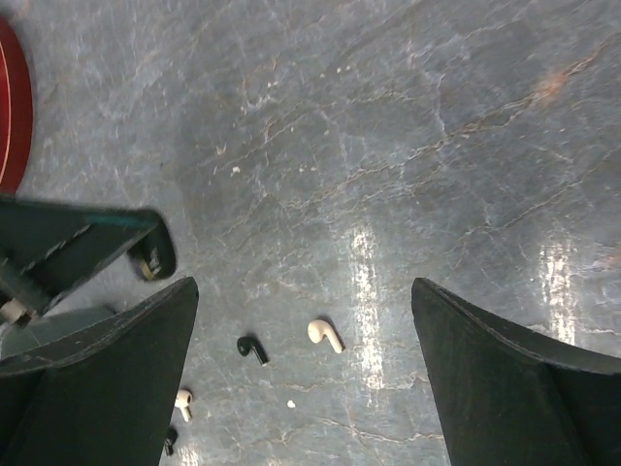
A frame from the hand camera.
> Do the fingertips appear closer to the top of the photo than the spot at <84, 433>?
Yes.
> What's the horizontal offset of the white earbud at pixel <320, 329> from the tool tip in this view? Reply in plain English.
Roughly 0.011 m to the right for the white earbud at pixel <320, 329>.
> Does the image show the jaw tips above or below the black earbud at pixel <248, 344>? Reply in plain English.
The jaw tips appear above the black earbud at pixel <248, 344> in the image.
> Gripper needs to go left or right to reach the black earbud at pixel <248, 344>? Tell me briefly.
Going by the photo, left.
